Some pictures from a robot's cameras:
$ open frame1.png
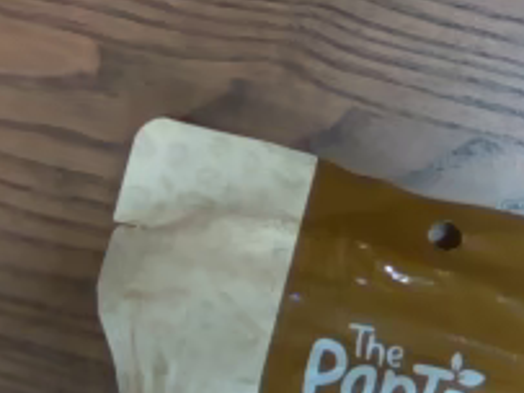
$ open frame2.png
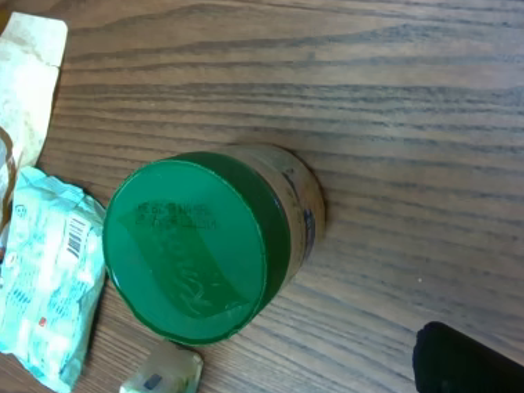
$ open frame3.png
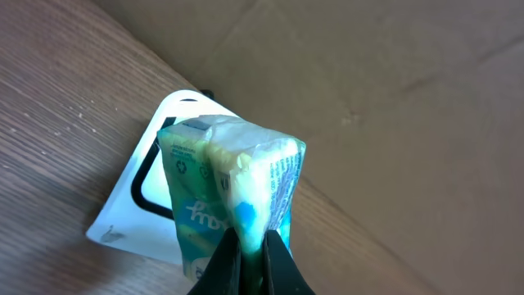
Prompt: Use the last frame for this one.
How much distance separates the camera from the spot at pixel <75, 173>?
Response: 21.3 cm.

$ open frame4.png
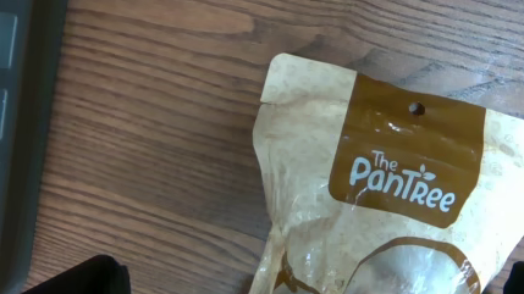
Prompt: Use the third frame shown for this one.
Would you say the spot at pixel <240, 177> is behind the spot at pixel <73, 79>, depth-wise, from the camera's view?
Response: No.

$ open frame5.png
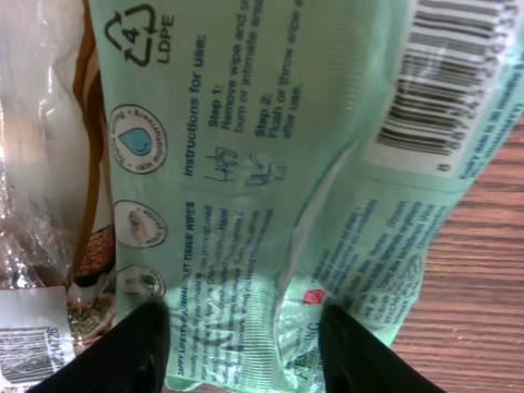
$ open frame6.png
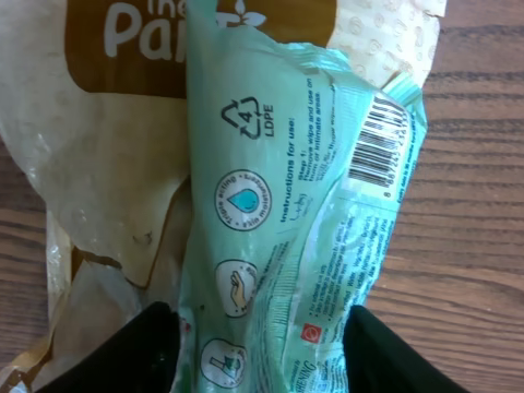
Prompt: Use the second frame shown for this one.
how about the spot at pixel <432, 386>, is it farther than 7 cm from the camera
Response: Yes.

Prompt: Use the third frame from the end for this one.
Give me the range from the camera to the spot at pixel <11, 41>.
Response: 20.3 cm.

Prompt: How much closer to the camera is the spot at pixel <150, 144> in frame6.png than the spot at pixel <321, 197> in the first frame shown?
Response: 7.6 cm.

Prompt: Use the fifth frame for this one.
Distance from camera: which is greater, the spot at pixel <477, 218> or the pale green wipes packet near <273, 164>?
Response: The spot at pixel <477, 218>.

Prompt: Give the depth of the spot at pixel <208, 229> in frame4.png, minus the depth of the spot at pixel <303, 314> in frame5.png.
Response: 15.7 cm.

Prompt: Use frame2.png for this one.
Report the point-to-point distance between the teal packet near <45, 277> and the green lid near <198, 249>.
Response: 16.4 cm.

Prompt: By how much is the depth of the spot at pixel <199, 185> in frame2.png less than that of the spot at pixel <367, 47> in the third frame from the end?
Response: 5.7 cm.

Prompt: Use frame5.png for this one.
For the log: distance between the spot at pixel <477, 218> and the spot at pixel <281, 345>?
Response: 6.3 cm.

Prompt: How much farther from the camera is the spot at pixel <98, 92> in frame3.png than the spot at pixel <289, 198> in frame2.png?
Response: 7.6 cm.

